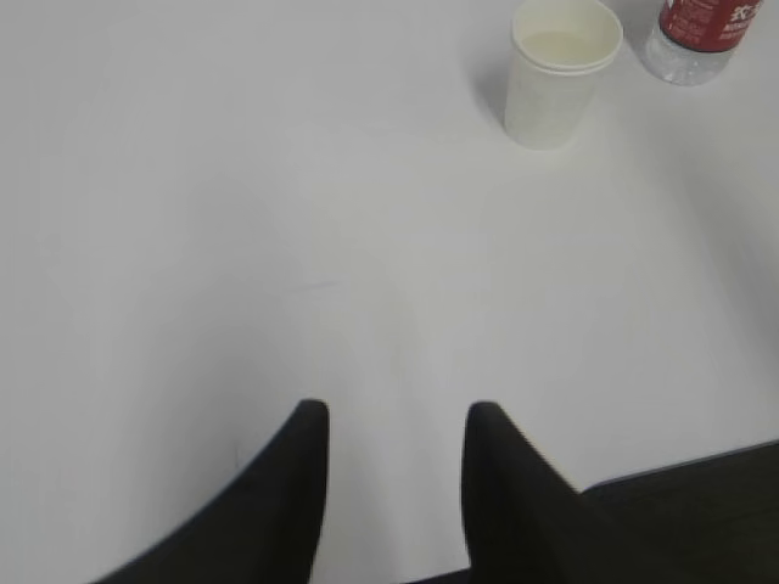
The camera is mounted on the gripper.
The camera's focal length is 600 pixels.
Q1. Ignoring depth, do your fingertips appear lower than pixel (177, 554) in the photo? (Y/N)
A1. N

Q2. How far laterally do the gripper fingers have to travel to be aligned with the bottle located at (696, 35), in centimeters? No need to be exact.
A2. 21cm right

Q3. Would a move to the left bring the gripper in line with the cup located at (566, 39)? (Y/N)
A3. N

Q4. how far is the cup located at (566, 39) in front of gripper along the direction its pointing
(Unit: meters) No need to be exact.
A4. ~0.32m

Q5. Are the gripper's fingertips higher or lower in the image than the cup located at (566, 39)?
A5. lower

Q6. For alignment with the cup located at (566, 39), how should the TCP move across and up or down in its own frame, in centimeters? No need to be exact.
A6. 11cm right; 7cm up

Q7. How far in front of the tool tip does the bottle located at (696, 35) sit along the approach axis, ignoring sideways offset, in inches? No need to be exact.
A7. ~14in

